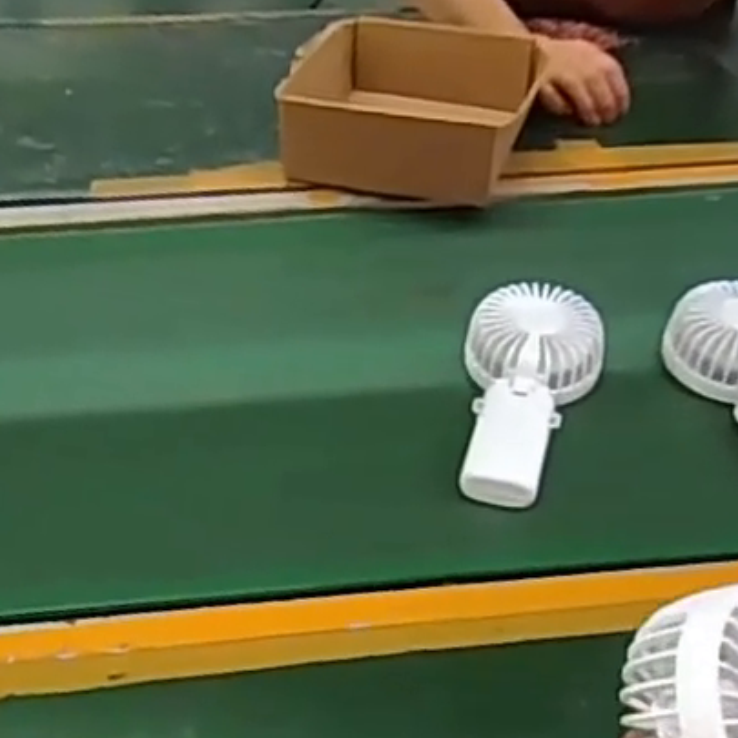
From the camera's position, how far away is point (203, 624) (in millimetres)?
599

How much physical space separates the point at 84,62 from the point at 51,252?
1.222 feet

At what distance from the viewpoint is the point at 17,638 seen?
57.8cm

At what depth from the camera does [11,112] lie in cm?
104.8

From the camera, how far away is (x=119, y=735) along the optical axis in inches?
21.35

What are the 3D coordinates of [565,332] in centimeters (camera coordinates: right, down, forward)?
(12.6, -2.3, 75.8)

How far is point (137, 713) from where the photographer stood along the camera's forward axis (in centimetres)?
55.6

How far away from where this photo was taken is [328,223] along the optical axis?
889 mm

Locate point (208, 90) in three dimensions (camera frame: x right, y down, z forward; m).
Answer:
(-0.155, -0.265, 1.101)

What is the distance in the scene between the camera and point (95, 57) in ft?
3.81

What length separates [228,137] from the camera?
1.02 metres

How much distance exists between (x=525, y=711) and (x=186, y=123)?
2.185ft

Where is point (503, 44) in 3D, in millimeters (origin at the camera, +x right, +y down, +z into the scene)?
(118, -289, 1059)

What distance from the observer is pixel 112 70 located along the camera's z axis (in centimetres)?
113.4

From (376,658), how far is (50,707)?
169mm

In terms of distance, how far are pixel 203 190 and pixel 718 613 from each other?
66.0 cm

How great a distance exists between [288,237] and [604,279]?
23.7cm

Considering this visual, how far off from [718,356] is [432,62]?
1.494ft

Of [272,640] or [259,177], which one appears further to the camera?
[259,177]
